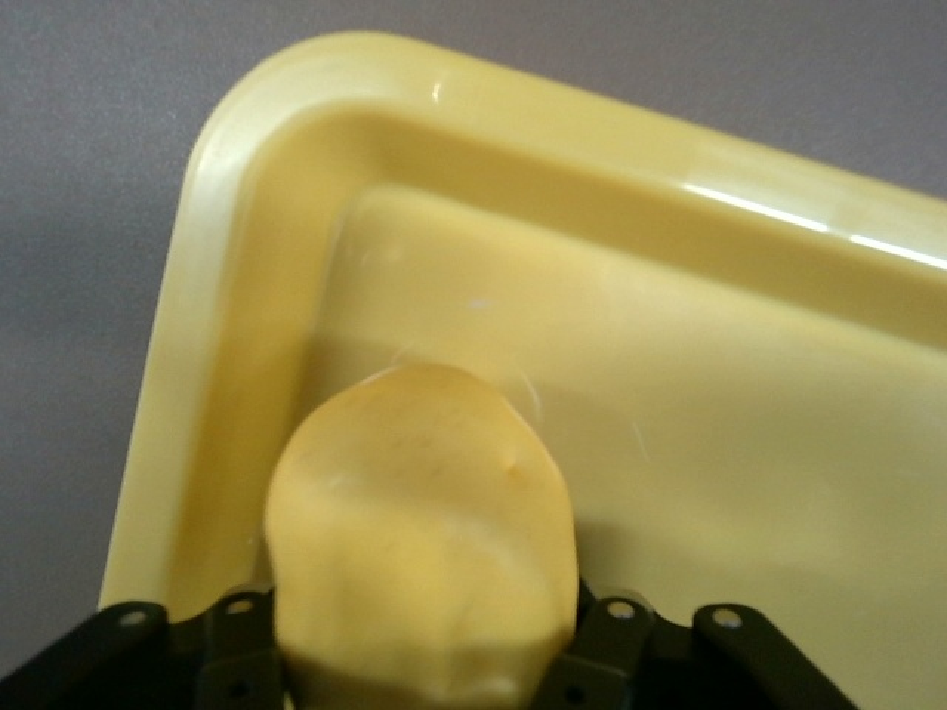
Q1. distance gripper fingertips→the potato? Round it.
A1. approx. 3 in

